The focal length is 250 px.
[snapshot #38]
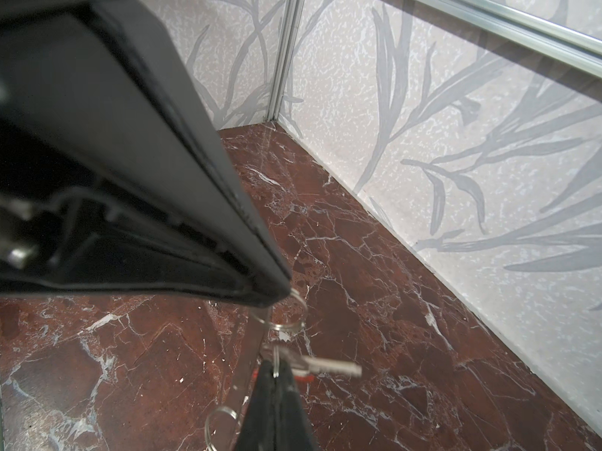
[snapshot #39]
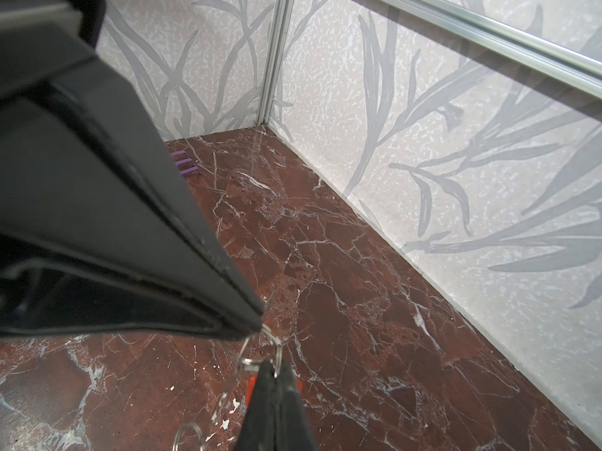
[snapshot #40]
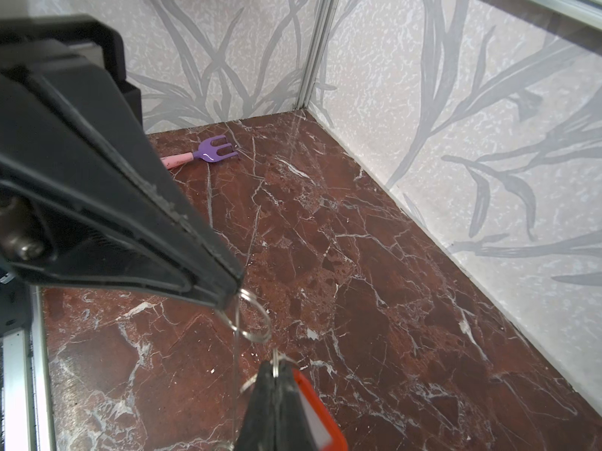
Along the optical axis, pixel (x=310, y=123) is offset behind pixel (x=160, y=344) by 44.5 cm.
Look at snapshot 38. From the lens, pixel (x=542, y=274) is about 50.4 cm away.
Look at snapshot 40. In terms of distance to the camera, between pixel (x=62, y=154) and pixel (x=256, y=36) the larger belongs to pixel (x=256, y=36).
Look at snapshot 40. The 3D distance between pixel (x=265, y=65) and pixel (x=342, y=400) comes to 74.9 cm.
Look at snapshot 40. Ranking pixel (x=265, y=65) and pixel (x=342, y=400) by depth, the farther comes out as pixel (x=265, y=65).
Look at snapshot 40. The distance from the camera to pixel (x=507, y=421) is 42.6 cm.
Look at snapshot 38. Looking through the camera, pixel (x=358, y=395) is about 39.0 cm away.
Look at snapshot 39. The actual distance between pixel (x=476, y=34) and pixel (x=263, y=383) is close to 54.9 cm.
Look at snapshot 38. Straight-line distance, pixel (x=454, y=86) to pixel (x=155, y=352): 65.8 cm.
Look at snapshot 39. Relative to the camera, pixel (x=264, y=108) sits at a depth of 85.0 cm.
